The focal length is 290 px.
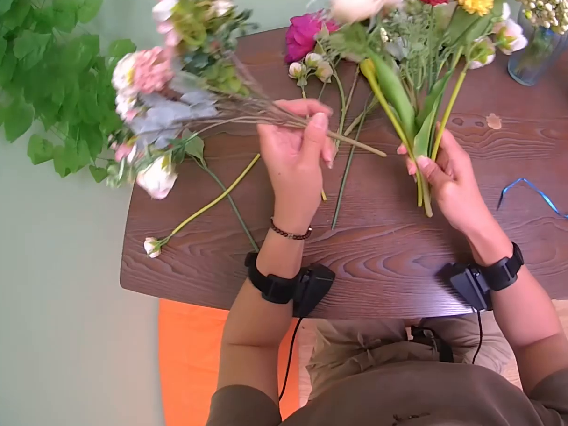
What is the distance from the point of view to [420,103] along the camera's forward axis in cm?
26.7

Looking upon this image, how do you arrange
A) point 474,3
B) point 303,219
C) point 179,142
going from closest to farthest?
point 474,3 < point 179,142 < point 303,219

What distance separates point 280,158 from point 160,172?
117mm

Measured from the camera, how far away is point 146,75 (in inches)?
7.84

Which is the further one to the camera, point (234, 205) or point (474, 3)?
point (234, 205)

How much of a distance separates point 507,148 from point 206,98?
0.437 m

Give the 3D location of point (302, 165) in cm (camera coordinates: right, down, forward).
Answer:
(1.7, -4.4, 26.6)

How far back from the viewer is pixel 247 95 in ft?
0.815

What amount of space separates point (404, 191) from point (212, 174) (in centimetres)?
32.8

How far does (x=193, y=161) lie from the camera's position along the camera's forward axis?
52.9 centimetres

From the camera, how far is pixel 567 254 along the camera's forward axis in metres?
0.275

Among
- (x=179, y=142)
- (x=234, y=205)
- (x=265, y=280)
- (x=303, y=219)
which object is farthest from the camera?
(x=234, y=205)

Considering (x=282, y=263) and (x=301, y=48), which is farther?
(x=301, y=48)

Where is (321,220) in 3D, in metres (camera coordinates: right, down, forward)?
(0.055, 0.010, 0.415)

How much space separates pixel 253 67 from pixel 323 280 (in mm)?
546

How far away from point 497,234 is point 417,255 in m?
0.122

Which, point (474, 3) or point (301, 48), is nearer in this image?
point (474, 3)

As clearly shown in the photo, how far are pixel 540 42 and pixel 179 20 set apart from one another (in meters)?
0.510

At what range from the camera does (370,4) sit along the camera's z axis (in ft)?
0.484

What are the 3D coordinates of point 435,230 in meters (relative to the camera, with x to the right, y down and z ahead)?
(0.206, 0.027, 0.356)

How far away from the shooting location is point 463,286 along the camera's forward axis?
29.1 centimetres

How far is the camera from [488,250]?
0.258 meters

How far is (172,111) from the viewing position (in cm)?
23.7
